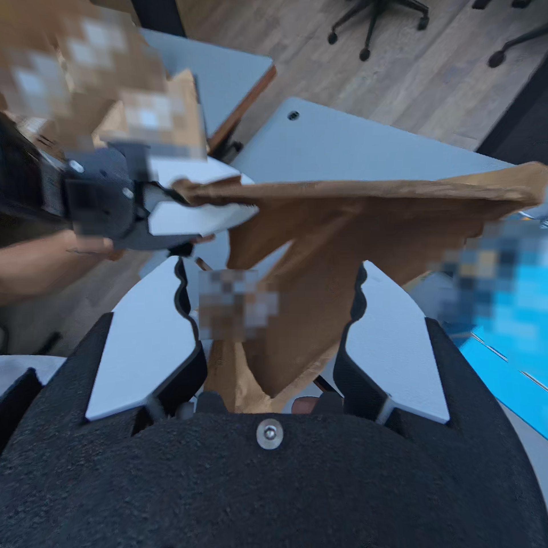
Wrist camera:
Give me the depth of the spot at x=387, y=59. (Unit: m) 1.615m
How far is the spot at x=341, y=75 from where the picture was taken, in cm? 172.2cm
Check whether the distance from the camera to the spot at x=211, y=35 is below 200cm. No
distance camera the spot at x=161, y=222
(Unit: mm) 189mm
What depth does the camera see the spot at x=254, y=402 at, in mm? 431mm
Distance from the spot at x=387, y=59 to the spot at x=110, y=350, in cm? 233.4cm
